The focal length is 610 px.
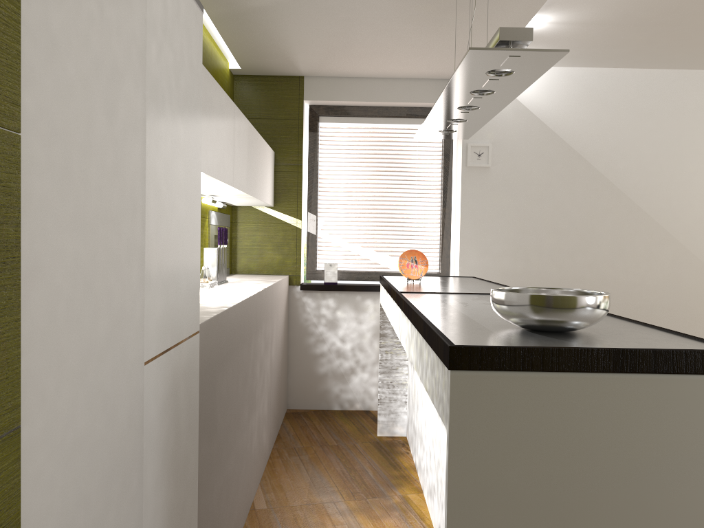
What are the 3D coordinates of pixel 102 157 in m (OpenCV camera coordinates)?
(-0.47, -0.20, 1.14)

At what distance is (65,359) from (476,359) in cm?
81

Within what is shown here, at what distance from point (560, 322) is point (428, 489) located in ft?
6.19

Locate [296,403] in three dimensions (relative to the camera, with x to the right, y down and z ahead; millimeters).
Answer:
(-448, 1126, 4931)

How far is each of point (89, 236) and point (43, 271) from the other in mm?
174

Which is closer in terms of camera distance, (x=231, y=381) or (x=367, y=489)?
(x=231, y=381)

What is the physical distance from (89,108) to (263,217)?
380 centimetres

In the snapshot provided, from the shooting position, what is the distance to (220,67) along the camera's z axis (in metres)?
4.34

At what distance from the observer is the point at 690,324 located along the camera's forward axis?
15.8 ft

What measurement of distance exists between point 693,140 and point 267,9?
3.45 m

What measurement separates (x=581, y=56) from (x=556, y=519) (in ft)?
12.9

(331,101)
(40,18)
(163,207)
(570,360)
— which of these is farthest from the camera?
(331,101)

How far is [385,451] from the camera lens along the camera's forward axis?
3.97 m

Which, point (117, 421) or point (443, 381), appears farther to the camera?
point (443, 381)

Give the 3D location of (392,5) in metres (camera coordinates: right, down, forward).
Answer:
(0.23, -1.42, 3.36)

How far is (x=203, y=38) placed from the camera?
384 cm

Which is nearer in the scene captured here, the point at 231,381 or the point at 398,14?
the point at 231,381

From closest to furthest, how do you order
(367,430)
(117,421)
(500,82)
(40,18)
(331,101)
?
1. (40,18)
2. (117,421)
3. (500,82)
4. (367,430)
5. (331,101)

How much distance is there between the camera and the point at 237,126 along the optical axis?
3236 millimetres

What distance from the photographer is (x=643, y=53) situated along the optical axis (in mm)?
4369

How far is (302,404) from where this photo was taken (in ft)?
16.2

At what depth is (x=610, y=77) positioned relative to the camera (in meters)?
4.74

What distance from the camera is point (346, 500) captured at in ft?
10.5
